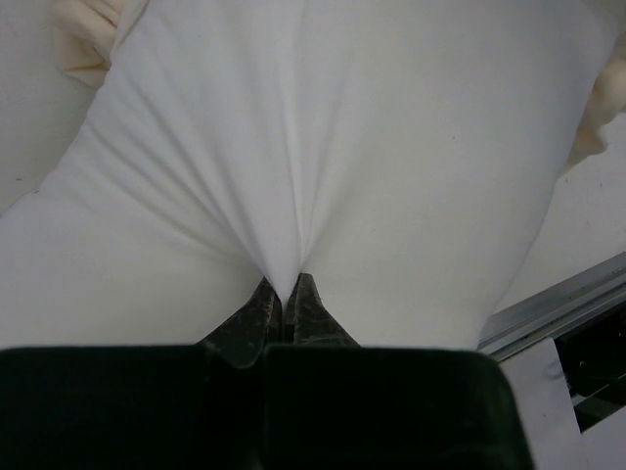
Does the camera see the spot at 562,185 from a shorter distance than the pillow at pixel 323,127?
Nope
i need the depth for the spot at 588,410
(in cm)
43.7cm
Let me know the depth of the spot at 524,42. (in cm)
22.6cm
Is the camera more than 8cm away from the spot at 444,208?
Yep
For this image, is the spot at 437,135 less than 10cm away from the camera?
Nope
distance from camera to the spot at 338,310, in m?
0.174m
